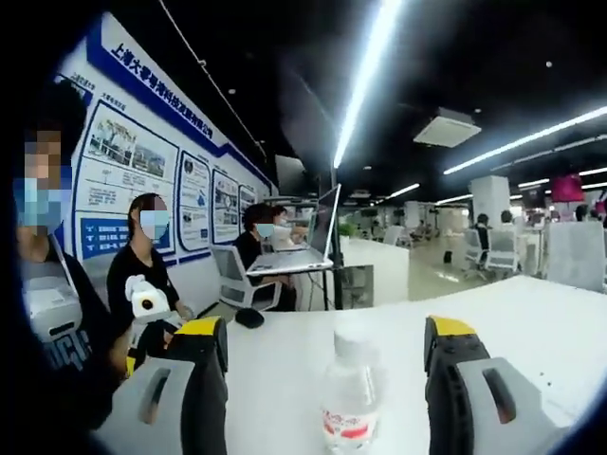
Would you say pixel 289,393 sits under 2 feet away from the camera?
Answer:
yes
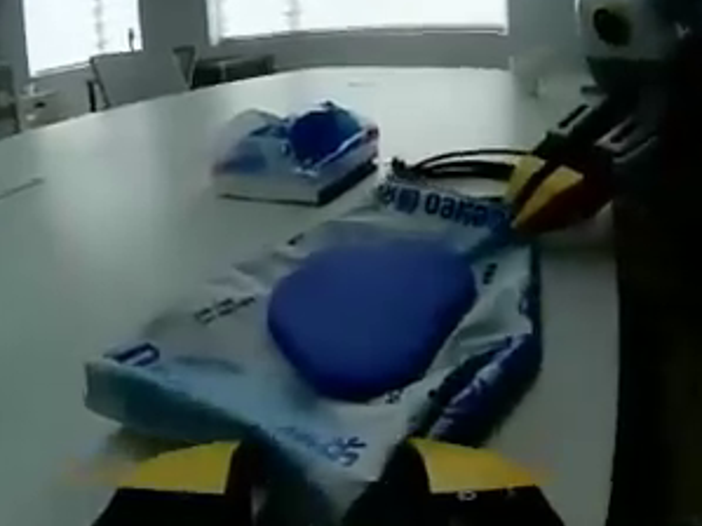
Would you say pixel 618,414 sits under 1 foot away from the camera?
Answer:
yes
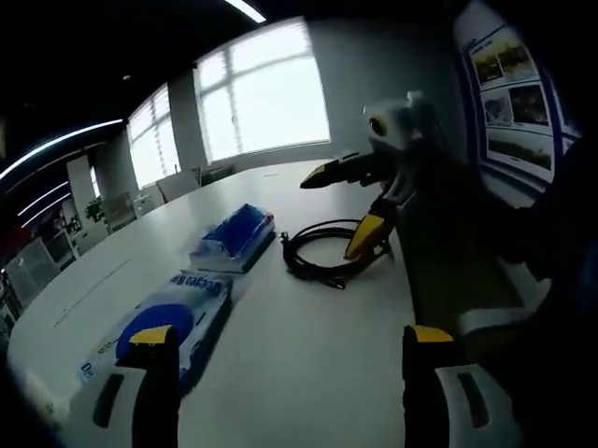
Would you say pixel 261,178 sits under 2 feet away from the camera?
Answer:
no
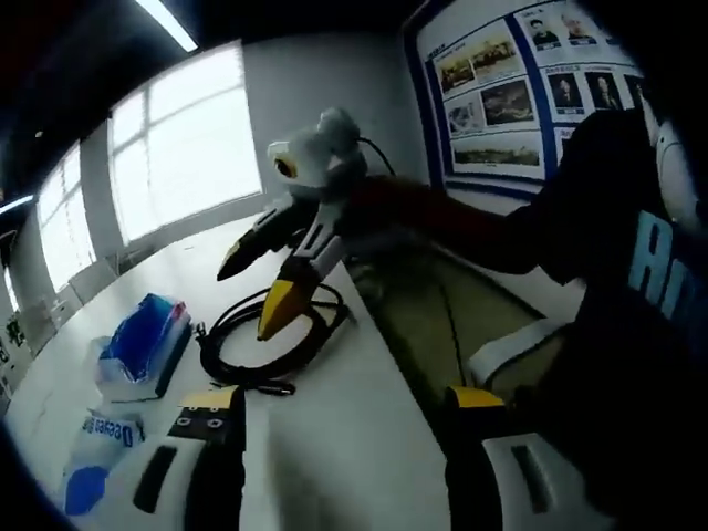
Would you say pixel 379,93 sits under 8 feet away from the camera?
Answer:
yes
